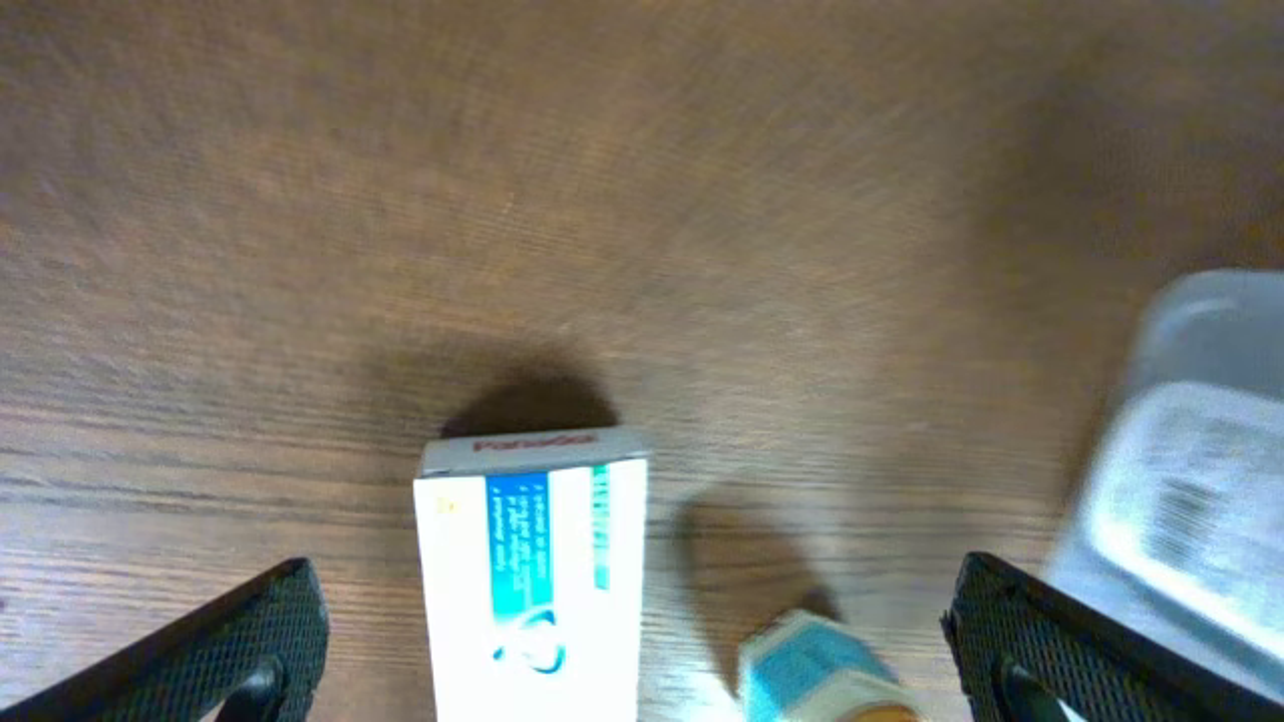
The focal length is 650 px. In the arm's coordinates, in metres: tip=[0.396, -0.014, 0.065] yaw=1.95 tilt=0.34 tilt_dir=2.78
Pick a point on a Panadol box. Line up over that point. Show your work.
Panadol box: at (528, 498)
Going straight down, the gripper lands at: (585, 460)
Offset right in the picture ≈ -0.012 m
Offset up in the picture ≈ -0.007 m
Picture right, in the arm's axes = (cos(yaw), sin(yaw)) = (cos(1.95), sin(1.95)) = (-0.370, 0.929)
Picture up, in the arm's axes = (-sin(yaw), cos(yaw)) = (-0.929, -0.370)
Move = offset right * picture right + offset up * picture up = -0.012 * (-0.370, 0.929) + (-0.007) * (-0.929, -0.370) = (0.011, -0.009) m
Goal = tip + move = (0.396, -0.014) + (0.011, -0.009) = (0.407, -0.023) m
Length of the move = sqrt(0.011^2 + (-0.009)^2) = 0.014 m
Lined up already (within 0.02 m)? 0.014 < 0.02, so yes
